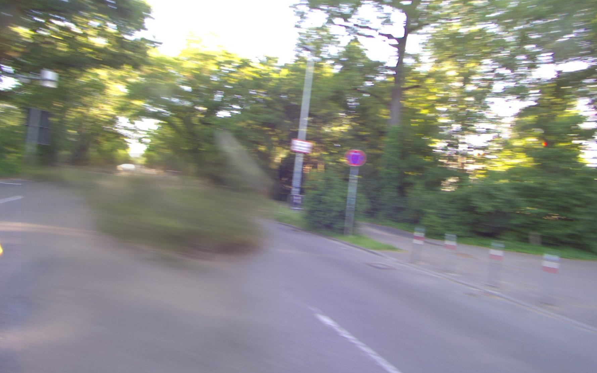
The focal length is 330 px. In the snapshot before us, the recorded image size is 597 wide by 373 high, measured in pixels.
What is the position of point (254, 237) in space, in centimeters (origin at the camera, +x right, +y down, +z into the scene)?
(-137, 152, 1034)

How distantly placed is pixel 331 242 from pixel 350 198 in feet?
6.49

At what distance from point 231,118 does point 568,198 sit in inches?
828

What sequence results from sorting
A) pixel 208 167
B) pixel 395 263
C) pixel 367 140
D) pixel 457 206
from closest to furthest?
pixel 395 263, pixel 457 206, pixel 367 140, pixel 208 167

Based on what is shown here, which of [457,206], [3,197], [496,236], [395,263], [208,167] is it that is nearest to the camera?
[395,263]

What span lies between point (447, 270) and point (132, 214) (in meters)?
10.2

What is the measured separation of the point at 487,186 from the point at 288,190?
24.6 m

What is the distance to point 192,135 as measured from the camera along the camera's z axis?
38.6 metres

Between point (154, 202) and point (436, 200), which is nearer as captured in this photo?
point (436, 200)

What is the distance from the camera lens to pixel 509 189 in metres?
14.7

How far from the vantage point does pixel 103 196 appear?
57.0 ft

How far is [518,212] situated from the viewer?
15.1 m

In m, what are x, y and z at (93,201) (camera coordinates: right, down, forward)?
(-8.88, 0.61, 14.62)

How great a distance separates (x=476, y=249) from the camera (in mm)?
13630

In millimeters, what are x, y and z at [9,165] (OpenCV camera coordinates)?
(-19576, -1340, 23091)

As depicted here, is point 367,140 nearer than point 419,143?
No

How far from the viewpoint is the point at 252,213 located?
62.3ft

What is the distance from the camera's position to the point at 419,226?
16.5 metres

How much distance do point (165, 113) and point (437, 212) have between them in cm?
3736

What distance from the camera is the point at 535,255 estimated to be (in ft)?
45.4

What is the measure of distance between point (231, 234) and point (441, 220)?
1080cm

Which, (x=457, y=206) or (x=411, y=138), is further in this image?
(x=411, y=138)

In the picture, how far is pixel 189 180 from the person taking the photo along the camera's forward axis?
39240 mm
